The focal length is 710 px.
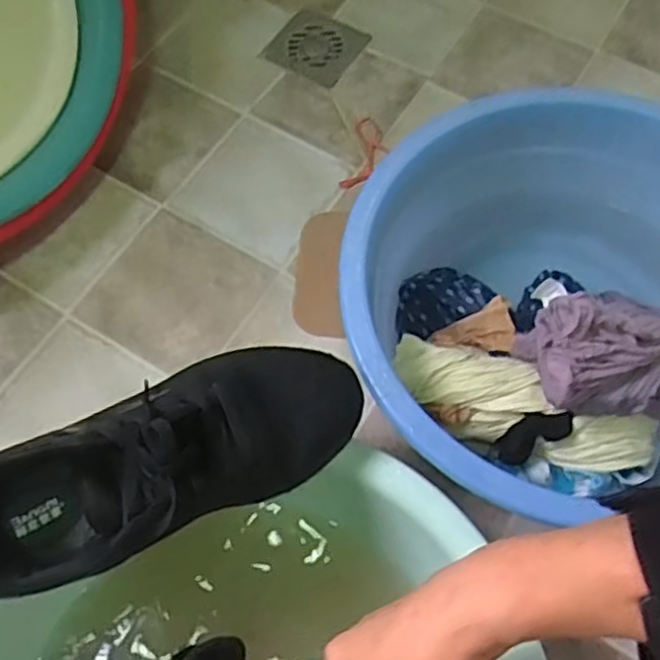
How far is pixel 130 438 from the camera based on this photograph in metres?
0.41

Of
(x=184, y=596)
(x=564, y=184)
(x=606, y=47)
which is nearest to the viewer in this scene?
(x=184, y=596)

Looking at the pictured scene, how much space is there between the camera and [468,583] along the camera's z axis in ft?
0.98

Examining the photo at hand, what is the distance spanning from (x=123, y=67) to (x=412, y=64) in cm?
33.5

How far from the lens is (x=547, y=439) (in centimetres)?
54.0

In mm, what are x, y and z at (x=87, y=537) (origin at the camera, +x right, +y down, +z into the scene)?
(-154, 132, 451)

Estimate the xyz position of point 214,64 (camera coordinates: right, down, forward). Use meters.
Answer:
(-0.137, -0.315, 0.846)

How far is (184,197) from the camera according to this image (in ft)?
2.49

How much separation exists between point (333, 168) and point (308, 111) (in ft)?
0.30

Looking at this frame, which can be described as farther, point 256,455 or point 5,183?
point 5,183

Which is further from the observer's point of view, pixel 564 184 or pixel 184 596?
pixel 564 184

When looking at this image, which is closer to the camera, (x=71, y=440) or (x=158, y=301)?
(x=71, y=440)

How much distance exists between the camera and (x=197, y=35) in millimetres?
865

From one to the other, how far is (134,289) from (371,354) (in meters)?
0.31

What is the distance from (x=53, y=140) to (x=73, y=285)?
0.470 feet

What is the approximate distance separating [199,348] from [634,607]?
490 millimetres

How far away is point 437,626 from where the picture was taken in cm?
30.5

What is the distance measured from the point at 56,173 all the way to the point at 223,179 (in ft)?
0.55

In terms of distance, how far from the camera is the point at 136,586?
54.3 cm

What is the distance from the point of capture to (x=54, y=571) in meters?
0.40

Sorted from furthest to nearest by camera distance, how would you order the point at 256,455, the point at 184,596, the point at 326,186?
the point at 326,186 → the point at 184,596 → the point at 256,455

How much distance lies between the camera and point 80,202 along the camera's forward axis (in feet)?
2.50

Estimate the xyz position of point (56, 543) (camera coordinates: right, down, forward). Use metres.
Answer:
(-0.174, 0.136, 0.452)
